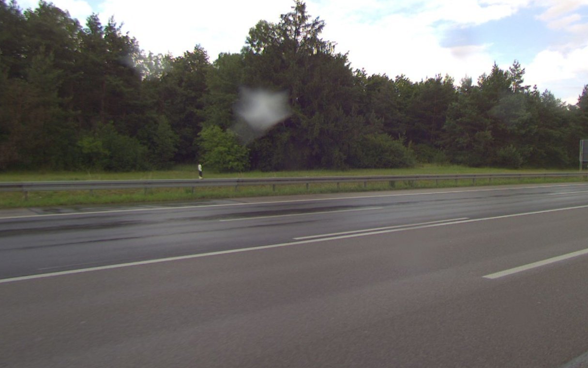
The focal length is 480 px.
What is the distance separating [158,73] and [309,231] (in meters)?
48.9

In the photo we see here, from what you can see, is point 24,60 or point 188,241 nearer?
point 188,241

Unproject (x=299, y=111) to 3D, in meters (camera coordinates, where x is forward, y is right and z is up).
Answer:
(35.71, 0.47, 5.21)

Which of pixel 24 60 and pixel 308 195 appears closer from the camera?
pixel 308 195

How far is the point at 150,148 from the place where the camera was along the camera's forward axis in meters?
39.0

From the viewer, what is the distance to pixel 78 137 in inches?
1289

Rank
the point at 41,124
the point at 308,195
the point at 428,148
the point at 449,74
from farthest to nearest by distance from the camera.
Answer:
the point at 449,74 > the point at 428,148 > the point at 41,124 > the point at 308,195

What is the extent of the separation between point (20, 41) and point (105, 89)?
6319mm

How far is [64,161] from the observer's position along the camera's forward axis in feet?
106

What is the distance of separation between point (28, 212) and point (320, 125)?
24119 millimetres

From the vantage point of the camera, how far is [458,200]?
18.1 metres

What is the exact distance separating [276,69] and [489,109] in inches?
1123

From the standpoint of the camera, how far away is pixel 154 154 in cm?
3744

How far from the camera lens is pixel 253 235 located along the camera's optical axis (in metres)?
9.76

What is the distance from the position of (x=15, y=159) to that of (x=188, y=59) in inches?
1042

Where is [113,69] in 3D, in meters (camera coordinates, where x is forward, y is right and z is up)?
(42.51, -15.85, 9.72)

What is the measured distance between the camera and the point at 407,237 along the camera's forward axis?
9517 millimetres

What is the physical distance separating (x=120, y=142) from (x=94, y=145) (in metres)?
2.30

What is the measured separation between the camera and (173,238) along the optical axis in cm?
935

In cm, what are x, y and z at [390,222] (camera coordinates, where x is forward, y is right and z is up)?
(1170, 236, -89)

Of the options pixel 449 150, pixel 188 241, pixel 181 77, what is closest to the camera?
pixel 188 241

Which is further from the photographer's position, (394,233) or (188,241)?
(394,233)

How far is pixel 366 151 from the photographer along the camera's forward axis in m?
40.7
